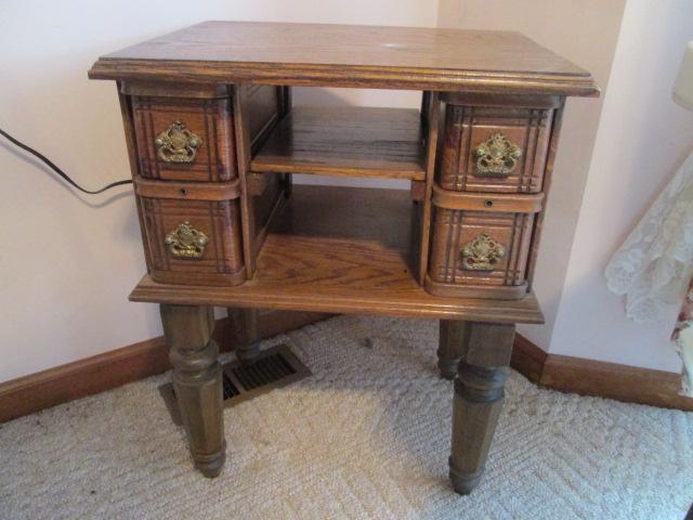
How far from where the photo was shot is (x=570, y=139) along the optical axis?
3.37ft

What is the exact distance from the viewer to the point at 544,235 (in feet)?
3.68

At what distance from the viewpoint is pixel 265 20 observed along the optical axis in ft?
3.58

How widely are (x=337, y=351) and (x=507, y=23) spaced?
0.80m

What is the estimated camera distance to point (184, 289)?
750 mm

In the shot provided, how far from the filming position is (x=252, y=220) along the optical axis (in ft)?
2.48

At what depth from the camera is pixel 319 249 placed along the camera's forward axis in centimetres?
83

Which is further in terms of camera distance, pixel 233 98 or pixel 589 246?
pixel 589 246

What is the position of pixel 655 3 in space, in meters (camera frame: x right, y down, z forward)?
(0.50, -0.42, 0.90)

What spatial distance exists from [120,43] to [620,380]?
1.17 metres

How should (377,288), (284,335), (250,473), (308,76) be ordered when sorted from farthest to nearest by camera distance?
(284,335) > (250,473) > (377,288) > (308,76)

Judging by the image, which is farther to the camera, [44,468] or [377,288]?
[44,468]

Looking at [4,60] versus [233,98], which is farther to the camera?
[4,60]

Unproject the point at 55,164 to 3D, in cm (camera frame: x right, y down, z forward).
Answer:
(-51, -17, 97)

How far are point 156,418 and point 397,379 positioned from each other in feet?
1.65

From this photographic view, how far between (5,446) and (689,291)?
1142 millimetres

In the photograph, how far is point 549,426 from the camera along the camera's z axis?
1090 millimetres

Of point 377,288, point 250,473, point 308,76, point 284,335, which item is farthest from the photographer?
point 284,335

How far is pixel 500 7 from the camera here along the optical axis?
112 cm

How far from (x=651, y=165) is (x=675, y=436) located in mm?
527

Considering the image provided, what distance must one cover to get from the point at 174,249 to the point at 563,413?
0.84 meters

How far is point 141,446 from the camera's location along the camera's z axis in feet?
3.34

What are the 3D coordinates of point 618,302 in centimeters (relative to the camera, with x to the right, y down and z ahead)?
(54, 9, 110)
